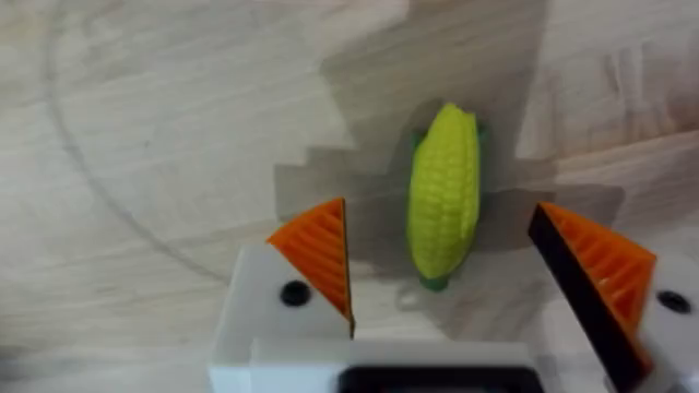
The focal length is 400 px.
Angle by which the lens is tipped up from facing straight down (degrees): 27 deg
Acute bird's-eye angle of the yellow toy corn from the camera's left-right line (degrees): 90 deg
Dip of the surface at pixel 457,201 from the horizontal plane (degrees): 8 deg
